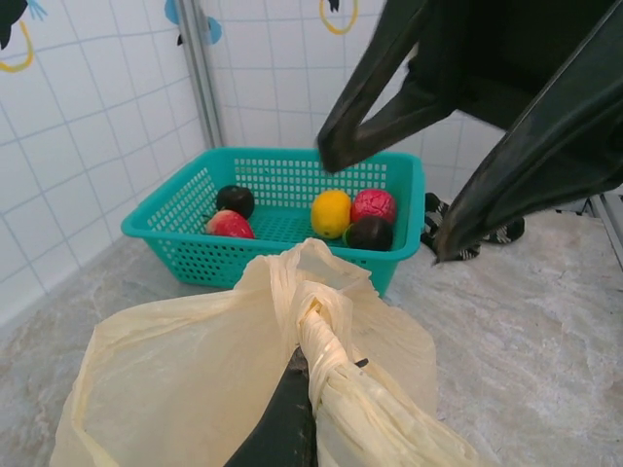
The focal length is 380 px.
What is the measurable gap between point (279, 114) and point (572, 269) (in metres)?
0.57

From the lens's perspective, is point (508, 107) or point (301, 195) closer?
point (508, 107)

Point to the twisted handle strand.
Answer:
(331, 361)

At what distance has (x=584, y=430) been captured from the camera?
0.33m

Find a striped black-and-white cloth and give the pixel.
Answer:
(506, 233)

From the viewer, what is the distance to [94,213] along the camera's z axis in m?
0.61

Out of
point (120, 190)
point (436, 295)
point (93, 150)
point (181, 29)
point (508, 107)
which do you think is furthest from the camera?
point (181, 29)

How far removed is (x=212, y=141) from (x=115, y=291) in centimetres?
43.1

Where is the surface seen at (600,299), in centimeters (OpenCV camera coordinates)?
(34.2, 7.5, 44.6)

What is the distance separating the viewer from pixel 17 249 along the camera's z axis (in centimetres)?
50.7

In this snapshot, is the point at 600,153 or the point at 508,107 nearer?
the point at 600,153

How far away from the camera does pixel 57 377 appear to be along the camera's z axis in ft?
1.34

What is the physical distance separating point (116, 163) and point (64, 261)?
0.580ft

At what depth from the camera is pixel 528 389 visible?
359 millimetres

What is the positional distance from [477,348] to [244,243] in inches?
10.67

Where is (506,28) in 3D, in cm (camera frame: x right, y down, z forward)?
(6.8, -7.2, 13.1)

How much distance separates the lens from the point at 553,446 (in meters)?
0.32

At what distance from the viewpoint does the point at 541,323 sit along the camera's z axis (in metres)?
0.42

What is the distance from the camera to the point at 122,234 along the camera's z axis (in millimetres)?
669
